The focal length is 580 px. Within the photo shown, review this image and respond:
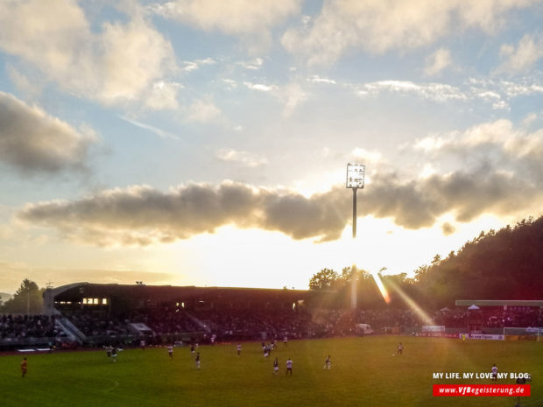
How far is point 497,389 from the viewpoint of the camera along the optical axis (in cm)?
3600

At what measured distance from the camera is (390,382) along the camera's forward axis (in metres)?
38.9

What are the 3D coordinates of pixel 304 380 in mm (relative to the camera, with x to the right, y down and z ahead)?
(2253, 12135, 39906)

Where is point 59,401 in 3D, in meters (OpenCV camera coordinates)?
(-11.65, 10.86, 31.91)

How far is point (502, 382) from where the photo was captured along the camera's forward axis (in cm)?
3853

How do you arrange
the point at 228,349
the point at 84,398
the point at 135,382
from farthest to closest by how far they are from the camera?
the point at 228,349, the point at 135,382, the point at 84,398

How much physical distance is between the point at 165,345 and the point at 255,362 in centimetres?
2656

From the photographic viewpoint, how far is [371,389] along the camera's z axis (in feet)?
118

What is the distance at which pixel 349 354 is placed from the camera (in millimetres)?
59250

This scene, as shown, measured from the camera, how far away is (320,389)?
35531 mm

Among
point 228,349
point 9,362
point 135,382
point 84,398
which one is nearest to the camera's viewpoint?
point 84,398

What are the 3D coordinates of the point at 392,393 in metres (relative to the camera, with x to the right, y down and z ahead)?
(7.16, 11.22, 34.34)

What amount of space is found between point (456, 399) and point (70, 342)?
49.2 metres

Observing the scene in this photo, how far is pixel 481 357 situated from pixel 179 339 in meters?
38.8

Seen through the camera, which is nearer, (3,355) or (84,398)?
(84,398)

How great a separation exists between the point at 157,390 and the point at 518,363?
31.6 meters

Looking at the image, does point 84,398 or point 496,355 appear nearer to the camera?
point 84,398

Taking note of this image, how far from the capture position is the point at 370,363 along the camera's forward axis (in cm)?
5003

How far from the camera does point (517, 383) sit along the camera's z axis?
121 ft

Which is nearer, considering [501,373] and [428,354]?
[501,373]

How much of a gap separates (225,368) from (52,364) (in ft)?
51.6

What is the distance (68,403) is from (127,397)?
10.6 feet

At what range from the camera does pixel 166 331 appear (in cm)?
7894
